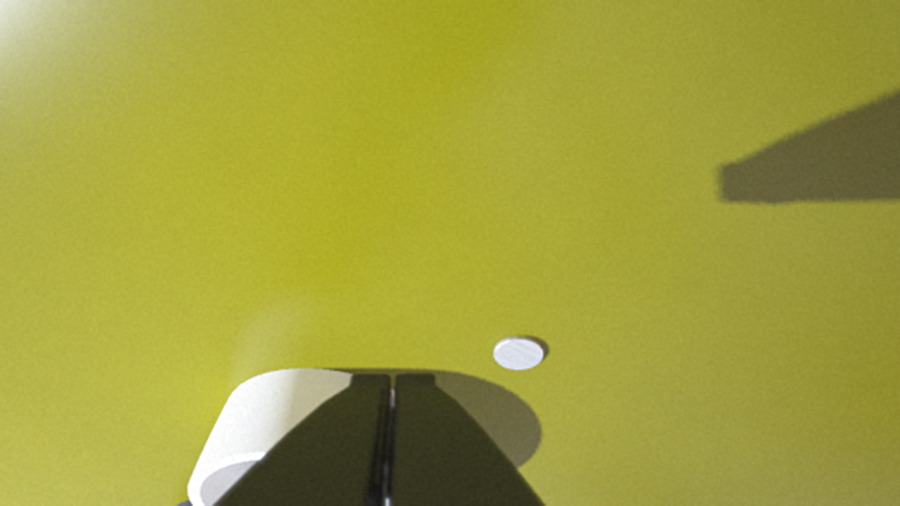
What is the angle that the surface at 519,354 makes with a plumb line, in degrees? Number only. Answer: 90
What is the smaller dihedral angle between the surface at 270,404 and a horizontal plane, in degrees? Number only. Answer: 86
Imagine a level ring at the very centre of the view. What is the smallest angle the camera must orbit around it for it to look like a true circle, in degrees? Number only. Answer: 42
